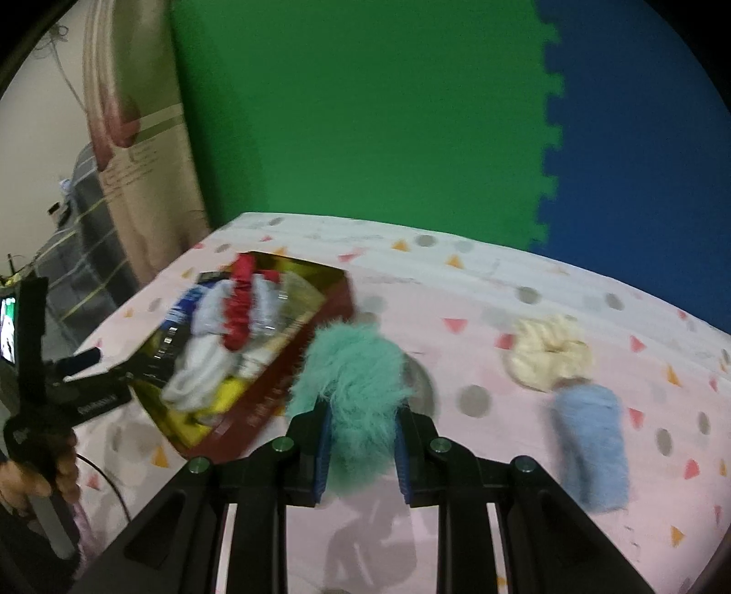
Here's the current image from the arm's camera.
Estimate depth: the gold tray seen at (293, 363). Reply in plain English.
24 cm from the camera.
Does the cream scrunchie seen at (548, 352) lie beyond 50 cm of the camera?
No
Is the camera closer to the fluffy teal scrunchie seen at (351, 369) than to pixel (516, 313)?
Yes
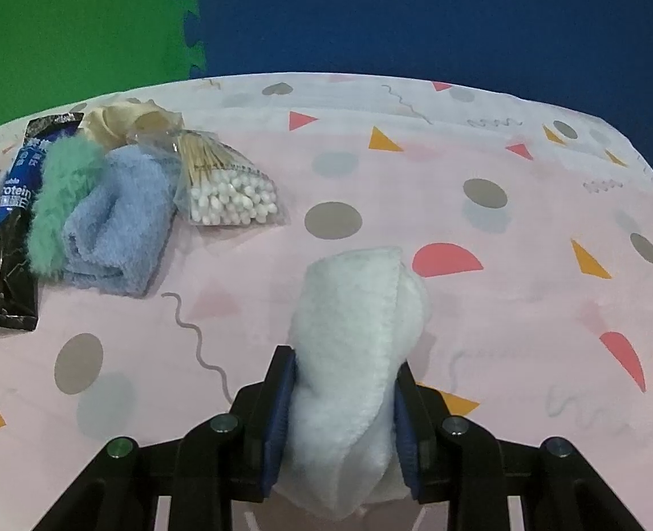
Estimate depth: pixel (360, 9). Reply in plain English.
30 cm from the camera.
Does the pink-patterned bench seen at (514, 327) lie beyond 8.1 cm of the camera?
Yes
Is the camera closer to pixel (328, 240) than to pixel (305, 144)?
Yes
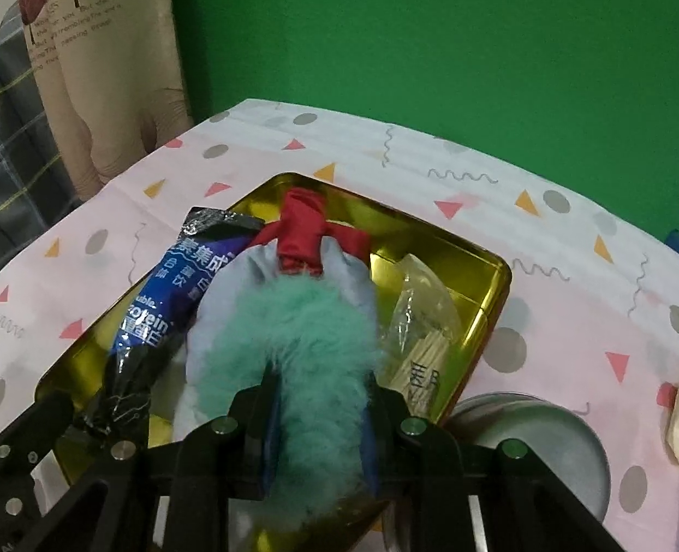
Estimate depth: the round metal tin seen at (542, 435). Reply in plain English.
12 cm from the camera.
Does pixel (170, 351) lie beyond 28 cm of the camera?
No
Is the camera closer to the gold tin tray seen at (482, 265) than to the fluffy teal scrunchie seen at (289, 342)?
No
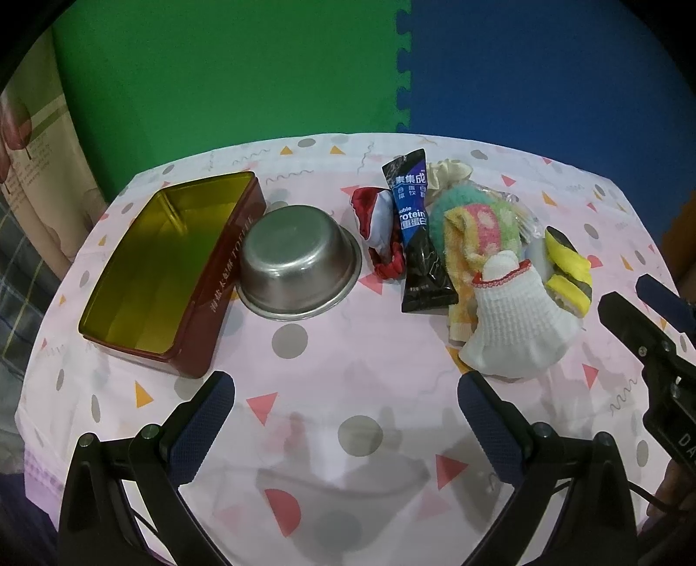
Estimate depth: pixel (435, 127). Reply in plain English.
40 cm from the camera.
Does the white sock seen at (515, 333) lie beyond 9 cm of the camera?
Yes
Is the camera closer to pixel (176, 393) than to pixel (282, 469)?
No
